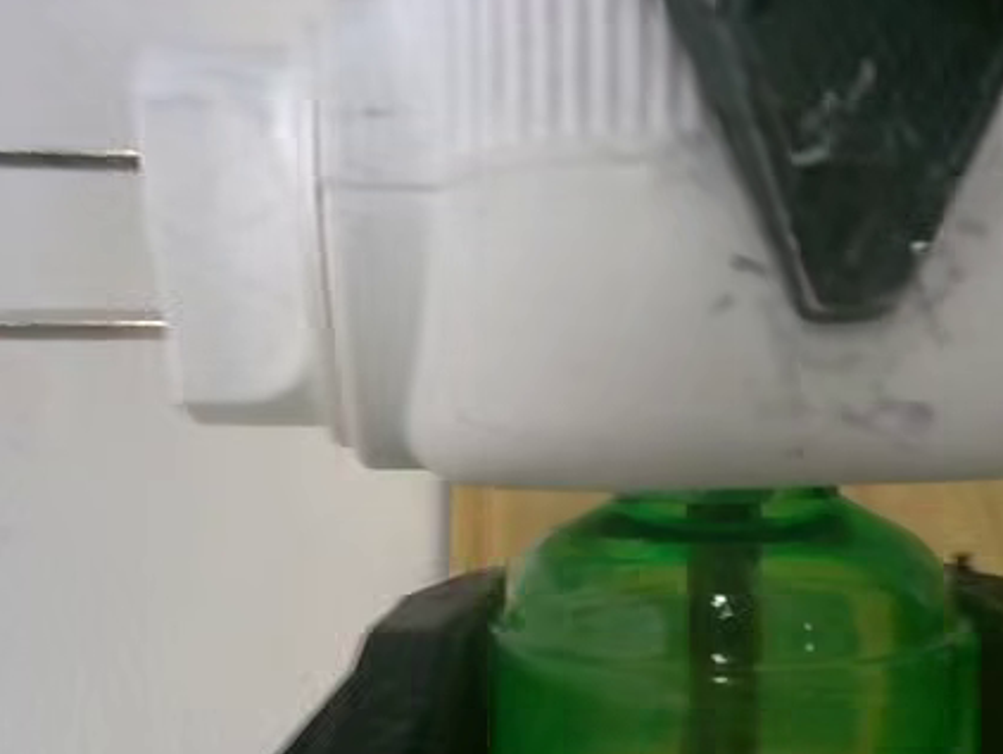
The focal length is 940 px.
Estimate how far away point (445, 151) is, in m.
0.058
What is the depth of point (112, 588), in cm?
23.6
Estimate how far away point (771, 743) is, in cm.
7.0
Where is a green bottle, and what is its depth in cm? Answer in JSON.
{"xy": [737, 714], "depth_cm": 6.9}
